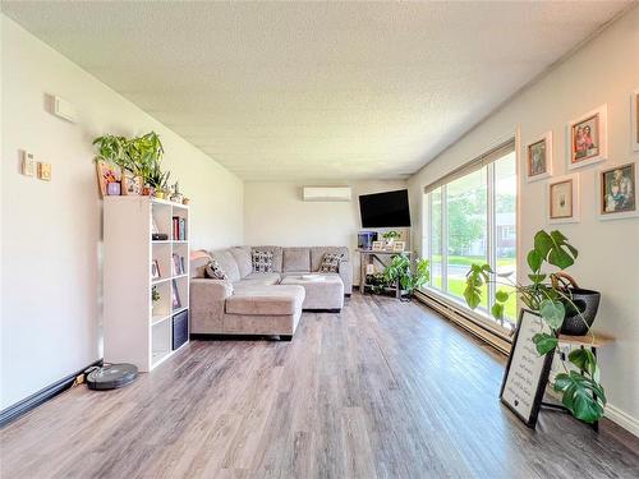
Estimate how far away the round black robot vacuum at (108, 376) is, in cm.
240.2
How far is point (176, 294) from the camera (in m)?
3.282
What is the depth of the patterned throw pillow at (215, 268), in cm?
370.3
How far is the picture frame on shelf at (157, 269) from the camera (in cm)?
289.3
